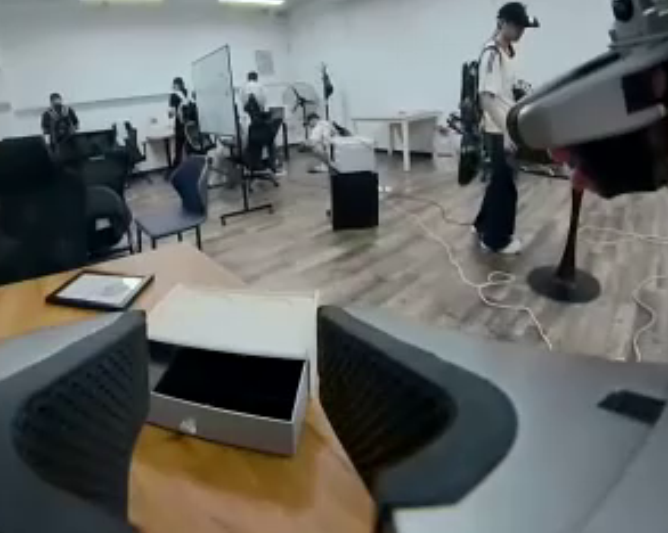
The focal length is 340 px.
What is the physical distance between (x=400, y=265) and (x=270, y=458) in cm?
208.9

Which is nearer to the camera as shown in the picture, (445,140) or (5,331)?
(5,331)

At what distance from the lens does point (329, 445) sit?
409 mm

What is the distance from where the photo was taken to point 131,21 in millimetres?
3689

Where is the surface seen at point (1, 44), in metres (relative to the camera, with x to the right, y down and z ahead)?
(-4.452, -2.701, 2.509)

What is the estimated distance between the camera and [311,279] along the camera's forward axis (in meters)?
2.273

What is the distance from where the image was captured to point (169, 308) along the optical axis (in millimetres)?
509

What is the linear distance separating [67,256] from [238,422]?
0.901m

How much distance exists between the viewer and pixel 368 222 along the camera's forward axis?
115.81 inches

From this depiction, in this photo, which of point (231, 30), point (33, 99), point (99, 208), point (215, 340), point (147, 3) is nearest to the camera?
point (215, 340)

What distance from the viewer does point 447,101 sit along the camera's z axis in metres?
4.425

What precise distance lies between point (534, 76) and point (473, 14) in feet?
3.740

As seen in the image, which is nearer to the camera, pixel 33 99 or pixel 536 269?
pixel 536 269

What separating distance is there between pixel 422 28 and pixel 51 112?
5398mm

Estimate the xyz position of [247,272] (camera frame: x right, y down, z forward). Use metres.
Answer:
(-0.580, 0.054, 2.356)

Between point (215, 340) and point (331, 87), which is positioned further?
point (331, 87)

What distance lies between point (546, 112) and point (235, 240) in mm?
2806

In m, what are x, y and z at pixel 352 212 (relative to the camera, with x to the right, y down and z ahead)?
(0.157, -0.432, 2.888)

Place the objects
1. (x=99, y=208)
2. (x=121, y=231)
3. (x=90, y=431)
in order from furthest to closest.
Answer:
(x=121, y=231), (x=99, y=208), (x=90, y=431)

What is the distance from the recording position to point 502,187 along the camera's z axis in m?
2.201

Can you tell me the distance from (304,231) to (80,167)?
1.856 meters

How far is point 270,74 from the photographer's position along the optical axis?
5795mm

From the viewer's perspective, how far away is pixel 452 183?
3.913 metres
